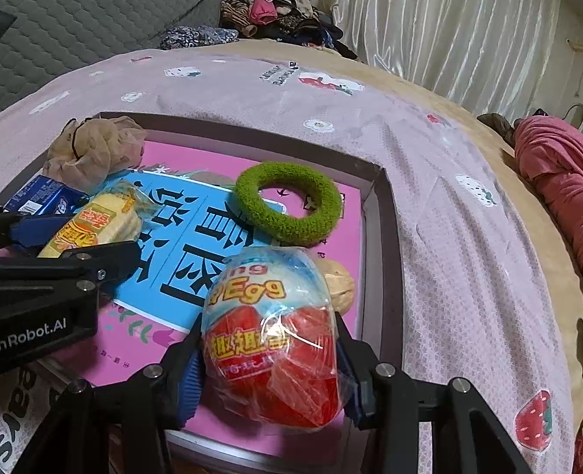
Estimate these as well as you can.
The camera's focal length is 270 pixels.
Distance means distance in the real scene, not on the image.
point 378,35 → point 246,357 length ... 241.3 centimeters
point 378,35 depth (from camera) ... 163.1 centimeters
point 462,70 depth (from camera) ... 169.5 centimeters
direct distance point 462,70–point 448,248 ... 256.3 centimeters
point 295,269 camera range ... 9.7 centimeters
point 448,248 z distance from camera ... 20.8 centimeters
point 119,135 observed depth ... 17.5 centimeters
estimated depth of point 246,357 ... 7.3 centimeters
